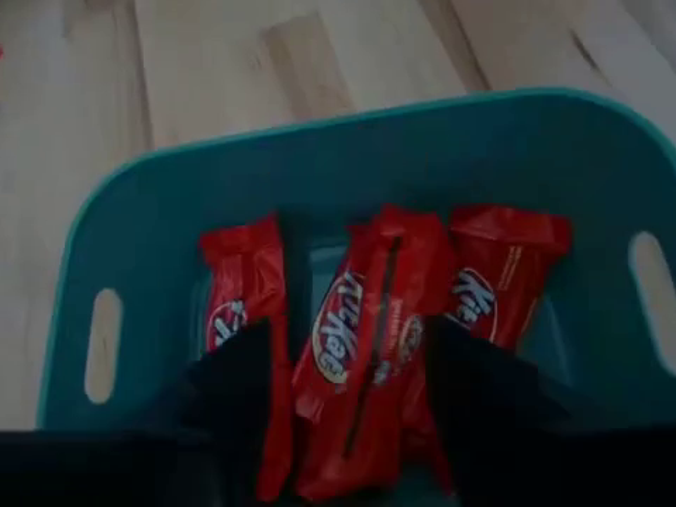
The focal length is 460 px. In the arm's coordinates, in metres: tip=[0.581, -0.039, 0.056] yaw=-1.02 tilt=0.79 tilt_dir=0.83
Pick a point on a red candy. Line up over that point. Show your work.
Red candy: pixel (333, 368)
Going straight down, the gripper lands at: (355, 351)
Error right in the picture: about -0.009 m
Error up in the picture: about -0.003 m
Picture right, in the arm's axes = (cos(yaw), sin(yaw)) = (cos(-1.02), sin(-1.02)) = (0.523, -0.852)
Picture up, in the arm's axes = (-sin(yaw), cos(yaw)) = (0.852, 0.523)
Move = error right * picture right + error up * picture up = -0.009 * (0.523, -0.852) + (-0.003) * (0.852, 0.523) = (-0.007, 0.006) m
New position = tip + move = (0.581, -0.039) + (-0.007, 0.006) = (0.574, -0.033) m
Distance to move = sqrt((-0.007)^2 + 0.006^2) = 0.009 m
Lined up before the move (within 0.02 m)? 0.009 < 0.02, so yes
